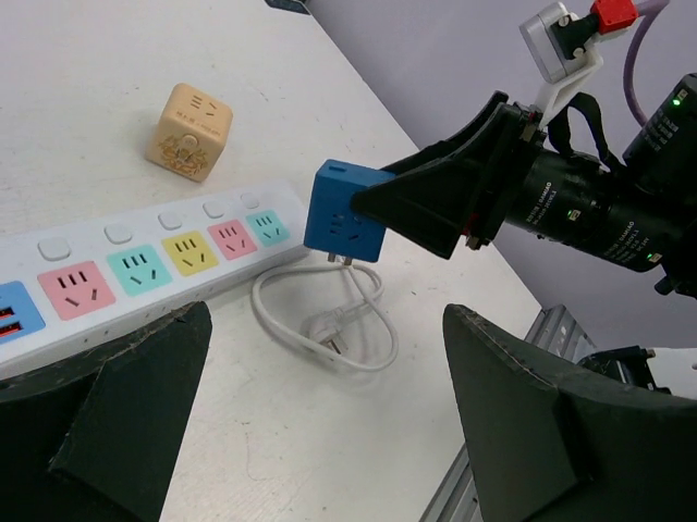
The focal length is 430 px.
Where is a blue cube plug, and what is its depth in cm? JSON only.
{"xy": [338, 231], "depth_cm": 32.2}
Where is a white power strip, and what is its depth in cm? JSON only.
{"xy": [81, 283], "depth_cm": 26.8}
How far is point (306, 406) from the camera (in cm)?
35.5
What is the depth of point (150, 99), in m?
0.429
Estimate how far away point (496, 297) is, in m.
0.637
